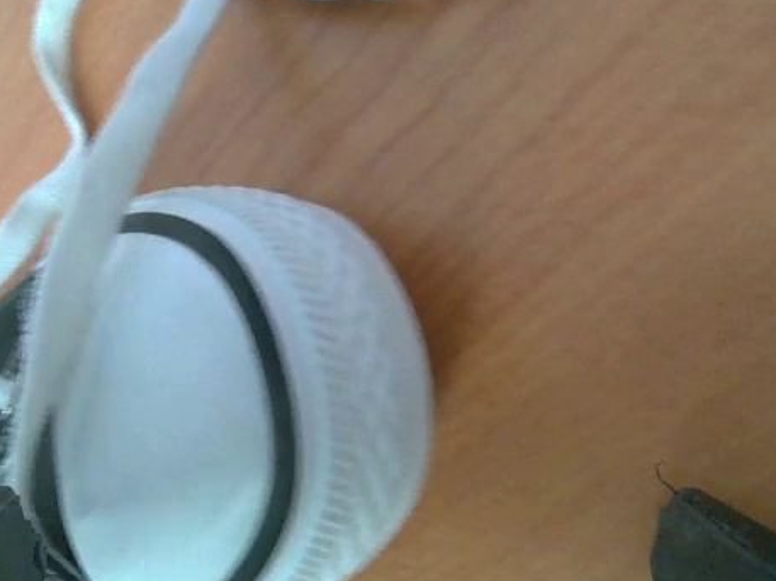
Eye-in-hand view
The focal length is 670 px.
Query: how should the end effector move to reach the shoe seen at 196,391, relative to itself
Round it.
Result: 2 cm left / 2 cm up / 0 cm forward
